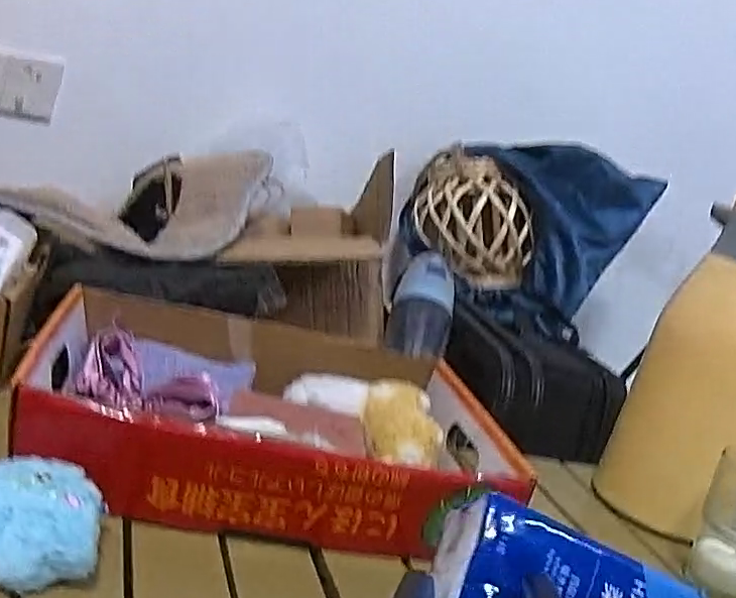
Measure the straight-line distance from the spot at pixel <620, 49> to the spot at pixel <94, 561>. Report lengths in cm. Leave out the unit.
120.6

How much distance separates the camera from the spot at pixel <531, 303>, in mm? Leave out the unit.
1085

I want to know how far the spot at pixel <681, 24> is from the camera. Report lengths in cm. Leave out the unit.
125.0

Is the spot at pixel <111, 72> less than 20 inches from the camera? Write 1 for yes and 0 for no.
0

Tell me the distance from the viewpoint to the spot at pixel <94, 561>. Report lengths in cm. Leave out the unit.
34.1

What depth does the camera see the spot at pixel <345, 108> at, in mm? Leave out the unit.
1146

